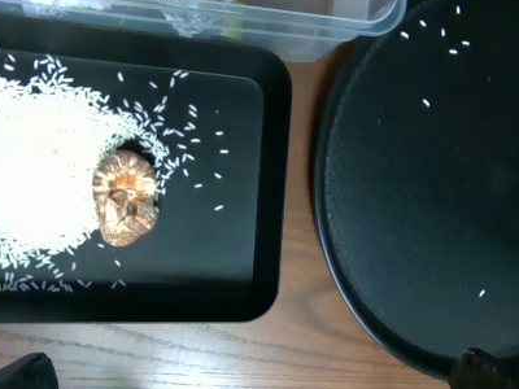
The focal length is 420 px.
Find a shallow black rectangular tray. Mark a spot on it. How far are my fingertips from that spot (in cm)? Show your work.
Where the fingertips would meet: pixel (251, 373), depth ≈ 9.5 cm
Shallow black rectangular tray: pixel (201, 269), depth ≈ 32.3 cm
Forward = object depth - fingertip depth = 32.3 - 9.5 = 22.8 cm
Right of the fingertips ≈ -4.0 cm
Down from the fingertips ≈ 0.0 cm
Straight-line distance = √(forward² + right² + down²) = √(22.8² + (-4.0)² + 0.0²) = 23.1 cm
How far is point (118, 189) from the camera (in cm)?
28.4
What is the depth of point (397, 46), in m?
0.34
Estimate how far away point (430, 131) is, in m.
0.35
